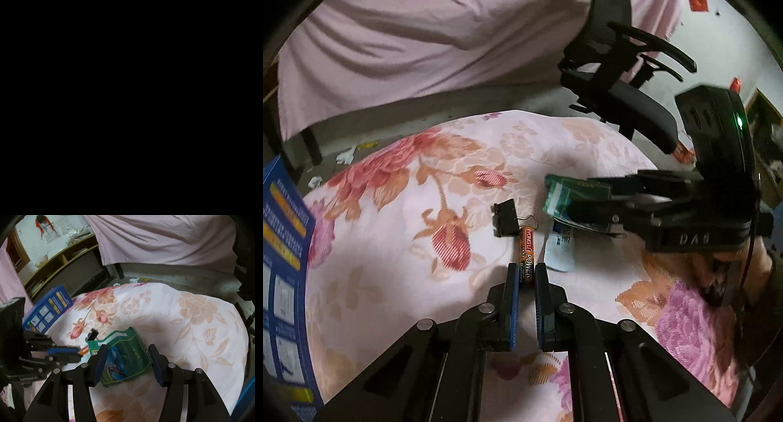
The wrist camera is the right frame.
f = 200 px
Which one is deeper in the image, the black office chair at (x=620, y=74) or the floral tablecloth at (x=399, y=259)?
The black office chair
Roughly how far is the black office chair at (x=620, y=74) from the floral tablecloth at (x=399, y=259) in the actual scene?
~558 mm
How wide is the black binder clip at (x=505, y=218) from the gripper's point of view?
~18 mm
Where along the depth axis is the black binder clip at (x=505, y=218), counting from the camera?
~139 mm
